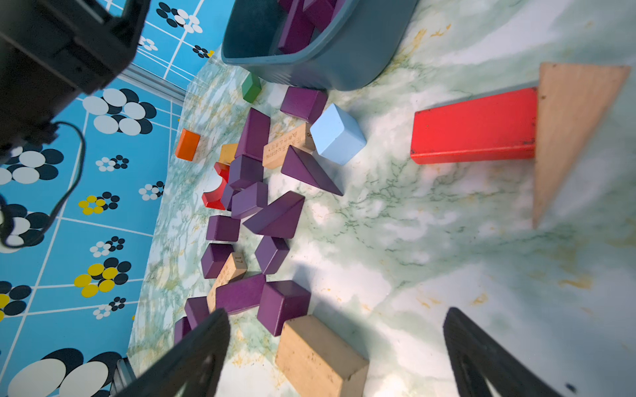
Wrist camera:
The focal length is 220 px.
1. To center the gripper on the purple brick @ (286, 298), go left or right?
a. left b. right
a. left
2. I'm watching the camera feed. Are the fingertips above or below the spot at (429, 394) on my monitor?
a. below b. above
b. above
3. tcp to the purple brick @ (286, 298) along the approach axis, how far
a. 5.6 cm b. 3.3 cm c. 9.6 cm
a. 5.6 cm
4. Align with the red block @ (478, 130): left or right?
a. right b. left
a. right
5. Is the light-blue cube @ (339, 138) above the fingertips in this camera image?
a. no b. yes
b. yes
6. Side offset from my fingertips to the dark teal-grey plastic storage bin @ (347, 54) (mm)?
11 mm right.
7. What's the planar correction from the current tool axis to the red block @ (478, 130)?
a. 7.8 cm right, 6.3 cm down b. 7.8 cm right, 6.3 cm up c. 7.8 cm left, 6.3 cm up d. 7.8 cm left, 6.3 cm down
b. 7.8 cm right, 6.3 cm up
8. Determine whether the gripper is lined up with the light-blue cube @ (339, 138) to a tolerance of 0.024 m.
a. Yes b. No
b. No
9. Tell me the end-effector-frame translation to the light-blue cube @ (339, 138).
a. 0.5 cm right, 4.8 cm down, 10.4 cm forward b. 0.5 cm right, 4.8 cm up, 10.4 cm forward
b. 0.5 cm right, 4.8 cm up, 10.4 cm forward
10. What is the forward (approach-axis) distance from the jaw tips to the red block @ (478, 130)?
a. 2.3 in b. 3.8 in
a. 2.3 in
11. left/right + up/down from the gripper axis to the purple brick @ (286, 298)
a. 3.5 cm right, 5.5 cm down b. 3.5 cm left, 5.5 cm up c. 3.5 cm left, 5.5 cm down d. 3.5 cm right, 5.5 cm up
c. 3.5 cm left, 5.5 cm down
